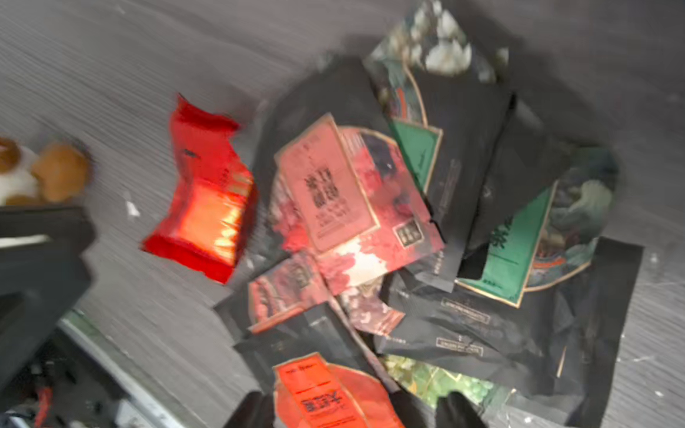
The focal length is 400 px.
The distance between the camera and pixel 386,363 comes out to 7.5 inches.
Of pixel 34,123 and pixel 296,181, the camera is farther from pixel 34,123.
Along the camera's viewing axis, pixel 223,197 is 8.2 inches out.
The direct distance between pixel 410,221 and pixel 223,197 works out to 4.0 inches.
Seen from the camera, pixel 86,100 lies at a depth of 11.3 inches.
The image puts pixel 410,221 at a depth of 6.1 inches.
